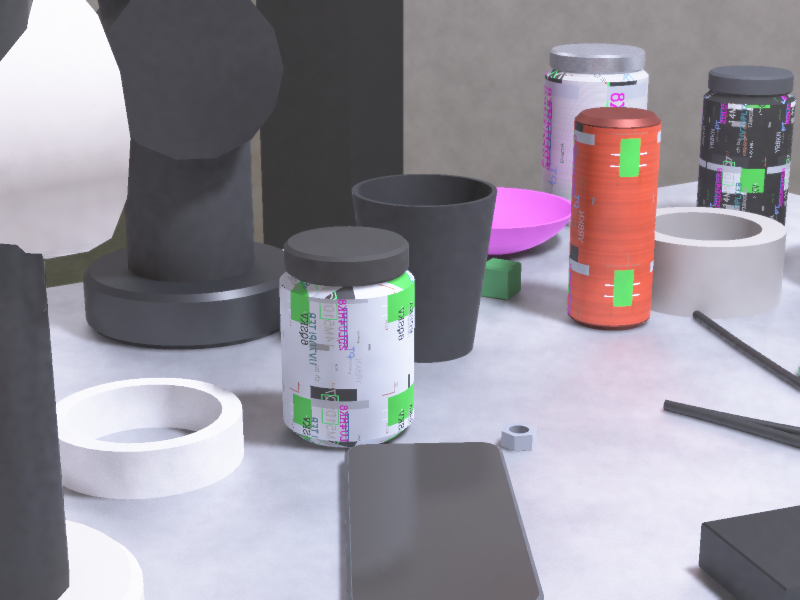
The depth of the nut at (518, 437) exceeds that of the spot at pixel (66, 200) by 26 centimetres.
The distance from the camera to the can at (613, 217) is 85 centimetres.
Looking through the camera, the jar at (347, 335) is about 68 centimetres away.
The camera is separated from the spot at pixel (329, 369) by 68 centimetres.
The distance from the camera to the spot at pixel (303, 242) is 69 centimetres.
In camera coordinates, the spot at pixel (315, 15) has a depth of 242 centimetres.
